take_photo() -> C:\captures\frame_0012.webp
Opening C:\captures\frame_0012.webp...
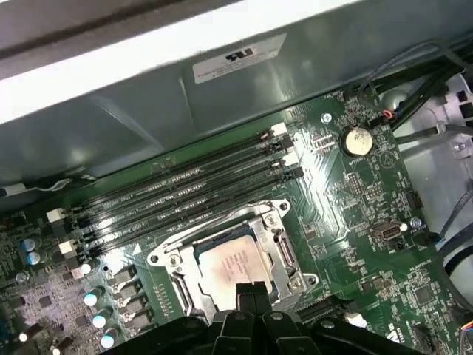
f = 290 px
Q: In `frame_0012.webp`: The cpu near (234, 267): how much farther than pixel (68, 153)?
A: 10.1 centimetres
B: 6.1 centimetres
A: B: 6.1 centimetres
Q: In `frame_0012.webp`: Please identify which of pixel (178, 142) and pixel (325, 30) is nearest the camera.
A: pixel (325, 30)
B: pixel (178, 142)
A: A: pixel (325, 30)
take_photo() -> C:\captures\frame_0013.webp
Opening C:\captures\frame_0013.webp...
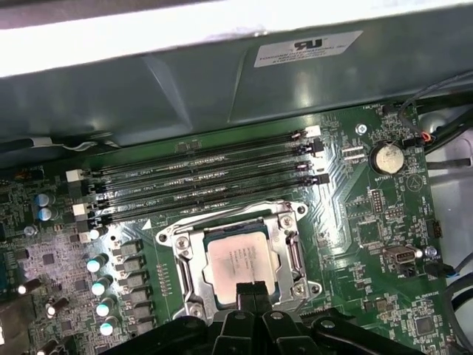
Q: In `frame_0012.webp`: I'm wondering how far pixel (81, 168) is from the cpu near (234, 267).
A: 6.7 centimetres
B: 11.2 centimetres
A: B: 11.2 centimetres
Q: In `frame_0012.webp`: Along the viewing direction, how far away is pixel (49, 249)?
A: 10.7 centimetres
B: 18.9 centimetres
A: B: 18.9 centimetres
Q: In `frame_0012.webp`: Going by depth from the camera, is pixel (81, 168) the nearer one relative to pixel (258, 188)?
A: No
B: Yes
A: B: Yes
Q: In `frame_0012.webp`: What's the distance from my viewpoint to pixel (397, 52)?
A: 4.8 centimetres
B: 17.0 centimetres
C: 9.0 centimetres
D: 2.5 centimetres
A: B: 17.0 centimetres
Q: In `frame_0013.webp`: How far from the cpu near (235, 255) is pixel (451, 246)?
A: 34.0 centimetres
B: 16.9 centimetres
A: B: 16.9 centimetres
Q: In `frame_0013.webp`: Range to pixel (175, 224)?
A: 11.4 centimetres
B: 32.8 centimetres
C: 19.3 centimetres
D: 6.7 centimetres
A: C: 19.3 centimetres
